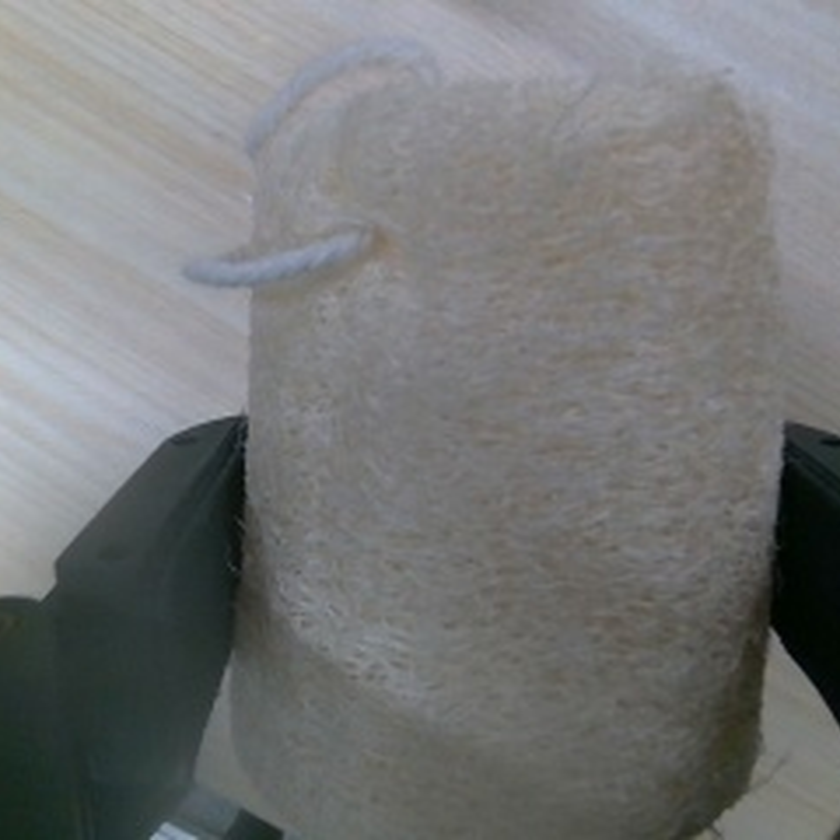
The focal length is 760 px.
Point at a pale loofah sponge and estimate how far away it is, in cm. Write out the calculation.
Location: (502, 456)
Endpoints: (250, 420), (782, 420)
Size in the image = 782 - 250 = 532 px
True size ≈ 5.3 cm
Distance from the camera = focal length × true size / size in the image = 760 × 5.3 / 532 = 7.6 cm
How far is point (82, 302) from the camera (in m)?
0.154
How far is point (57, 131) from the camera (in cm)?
14.4
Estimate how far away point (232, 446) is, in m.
0.091
